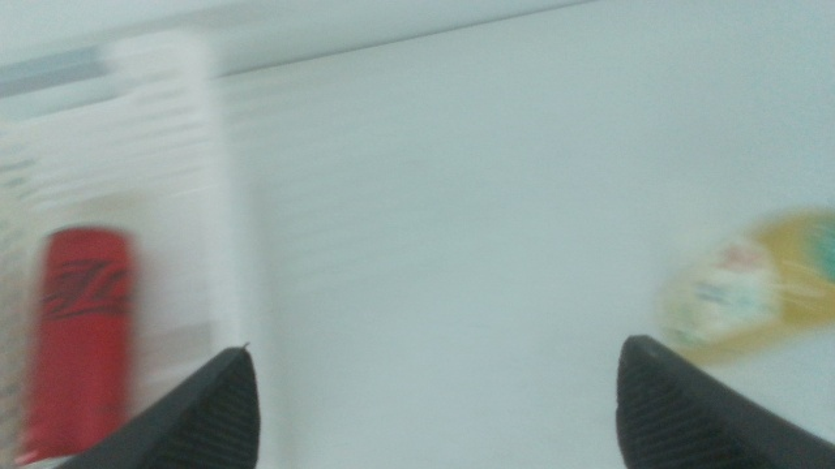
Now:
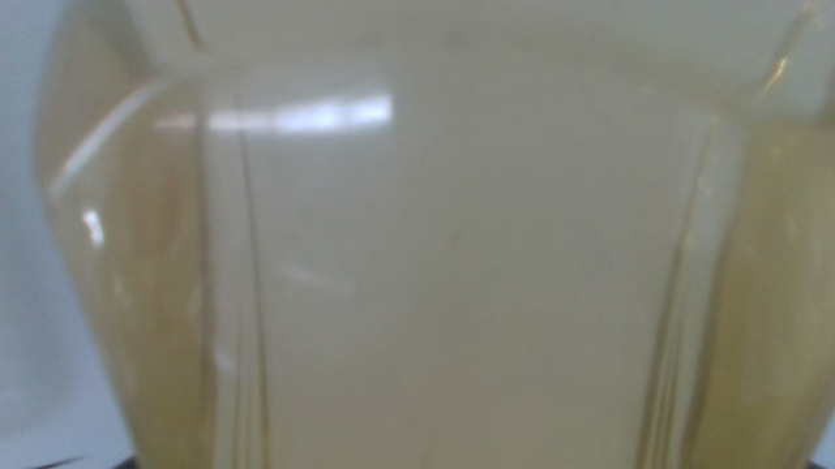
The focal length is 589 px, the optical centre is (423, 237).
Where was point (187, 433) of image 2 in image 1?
on the gripper
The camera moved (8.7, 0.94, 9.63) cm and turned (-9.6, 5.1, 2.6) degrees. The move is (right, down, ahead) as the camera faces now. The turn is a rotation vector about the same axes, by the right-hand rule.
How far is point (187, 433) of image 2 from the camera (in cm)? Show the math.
Match in image 1: it moves with the camera, so can't triangulate
Estimated depth ≈ 8.3 cm
